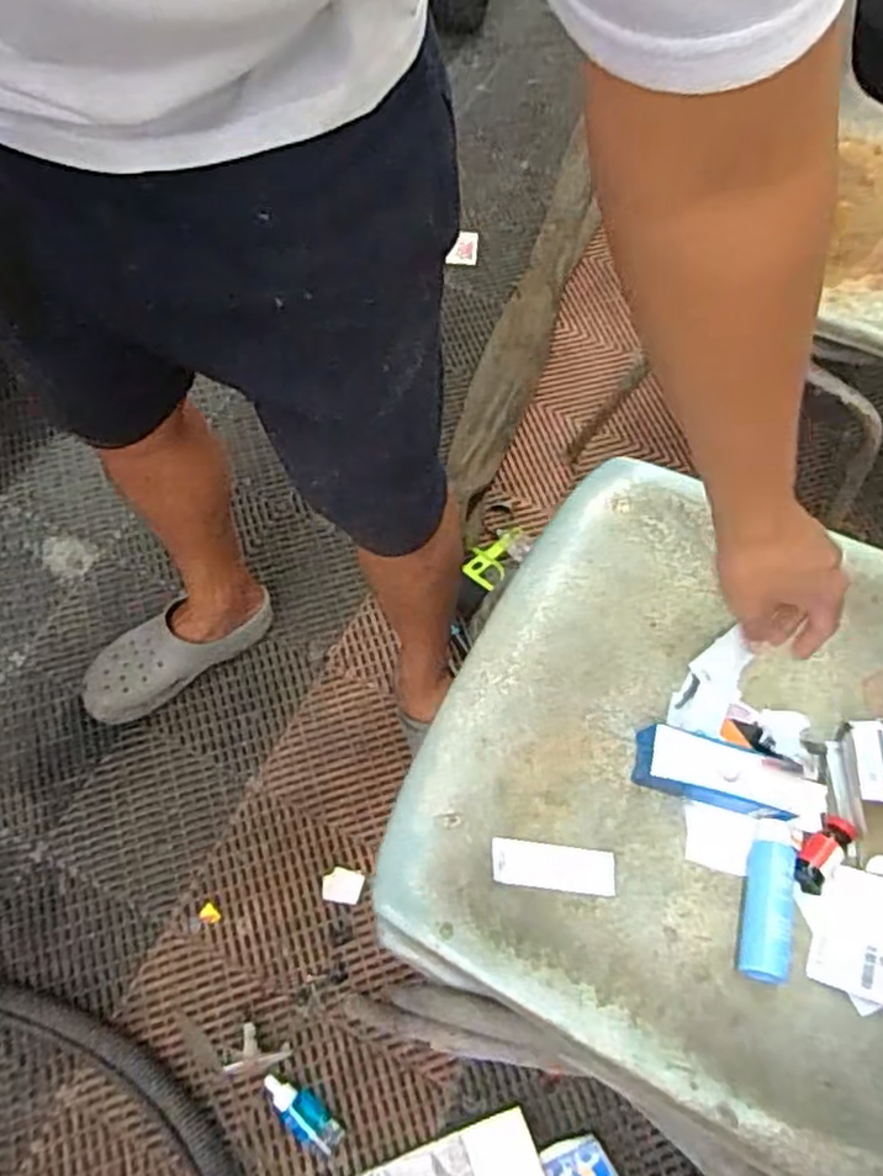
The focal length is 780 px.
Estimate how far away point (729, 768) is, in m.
0.58
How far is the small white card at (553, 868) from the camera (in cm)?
56.2
